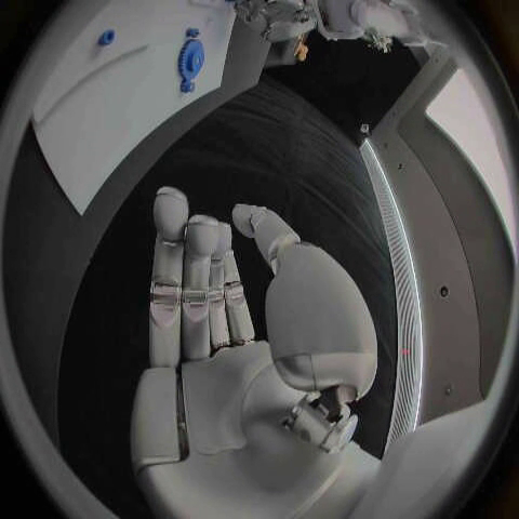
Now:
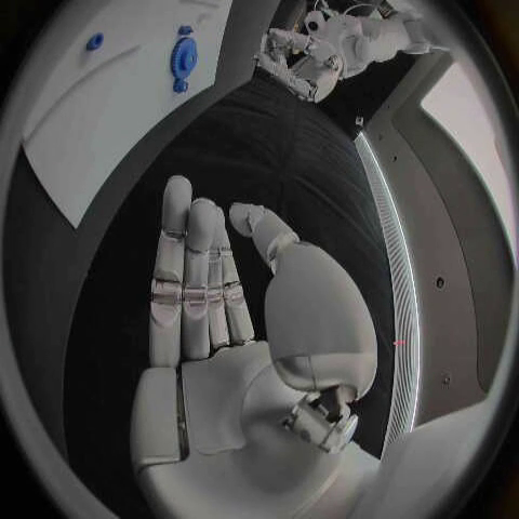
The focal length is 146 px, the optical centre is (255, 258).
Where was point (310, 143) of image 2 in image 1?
[315, 148]
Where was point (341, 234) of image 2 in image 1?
[344, 239]
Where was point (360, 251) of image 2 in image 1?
[363, 257]
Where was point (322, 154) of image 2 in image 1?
[327, 159]
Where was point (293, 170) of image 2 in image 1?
[297, 174]
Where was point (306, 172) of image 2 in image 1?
[310, 177]
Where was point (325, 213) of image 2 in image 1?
[329, 218]
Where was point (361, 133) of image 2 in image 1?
[366, 141]
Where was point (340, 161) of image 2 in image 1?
[344, 167]
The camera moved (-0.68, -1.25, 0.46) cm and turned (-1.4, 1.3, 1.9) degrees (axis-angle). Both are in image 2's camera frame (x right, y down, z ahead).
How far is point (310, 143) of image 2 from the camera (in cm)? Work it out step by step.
Same point in image 1: (315, 148)
Lens distortion: too large to triangulate
Estimated depth ≈ 138.7 cm
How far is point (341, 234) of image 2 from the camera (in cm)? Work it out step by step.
Same point in image 1: (344, 239)
Lens distortion: too large to triangulate
Estimated depth ≈ 104.1 cm
